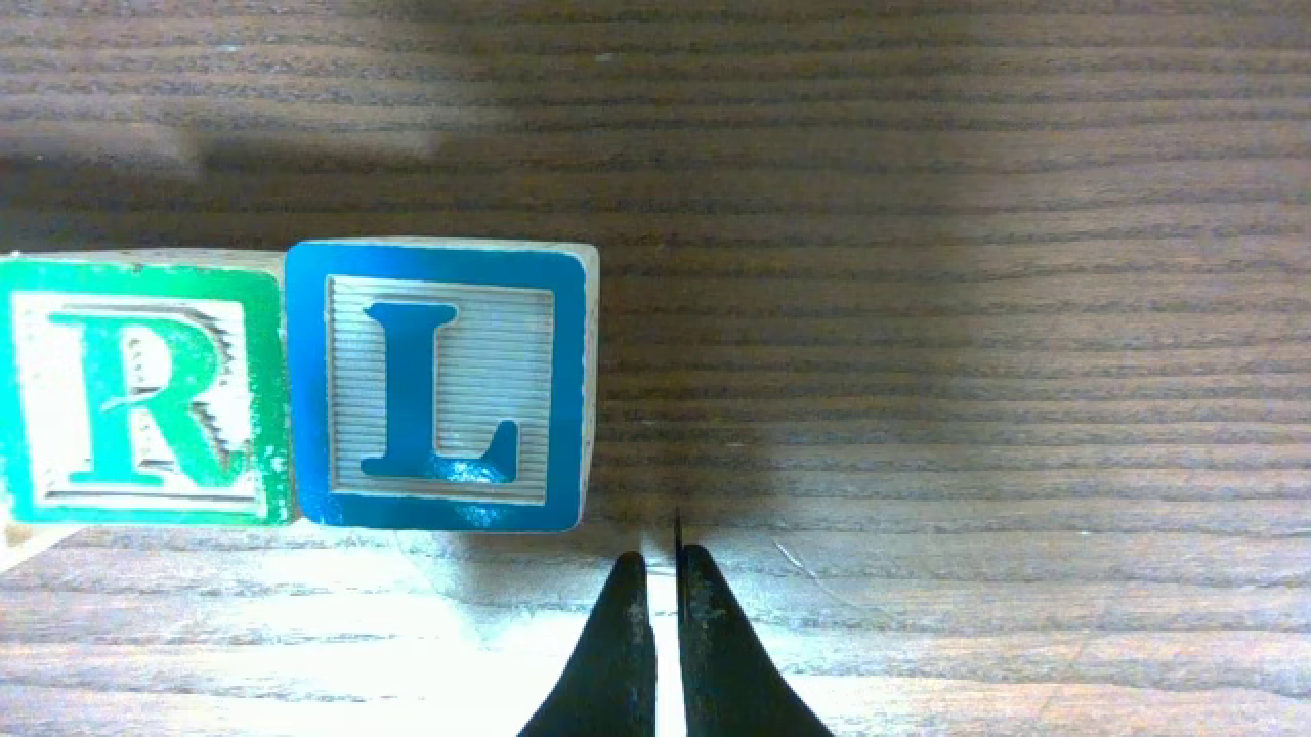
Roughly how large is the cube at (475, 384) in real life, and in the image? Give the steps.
Actual span ≈ 3.0 cm
Endpoints: (292, 380), (593, 388)
Span in the image = √((593 − 292)² + (388 − 380)²) = 301 px
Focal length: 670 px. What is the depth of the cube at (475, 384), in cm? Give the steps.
Distance from the camera = focal length × actual span ÷ span in the image = 670 × 3.0 ÷ 301 = 6.7 cm
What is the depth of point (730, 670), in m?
0.067
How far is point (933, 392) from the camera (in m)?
0.100
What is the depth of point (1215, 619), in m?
0.110
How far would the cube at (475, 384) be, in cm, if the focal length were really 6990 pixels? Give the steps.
Distance from the camera = focal length × actual span ÷ span in the image = 6990 × 3.0 ÷ 301 = 69.7 cm
